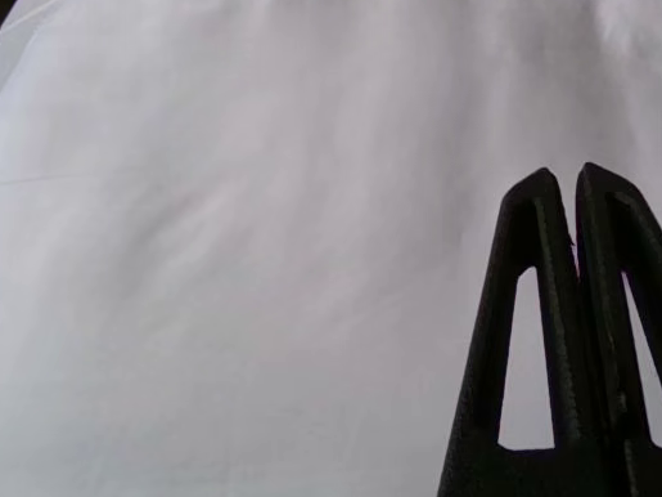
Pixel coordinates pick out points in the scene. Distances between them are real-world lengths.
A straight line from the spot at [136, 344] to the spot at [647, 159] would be 22.4 cm long.
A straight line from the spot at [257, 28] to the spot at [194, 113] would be 6.3 cm long.
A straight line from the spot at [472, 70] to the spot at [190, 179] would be 14.2 cm long.
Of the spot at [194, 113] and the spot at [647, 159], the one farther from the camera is the spot at [194, 113].
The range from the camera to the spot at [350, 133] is 39.7 cm.
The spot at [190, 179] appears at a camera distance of 40.1 cm.
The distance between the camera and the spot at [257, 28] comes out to 45.3 cm.
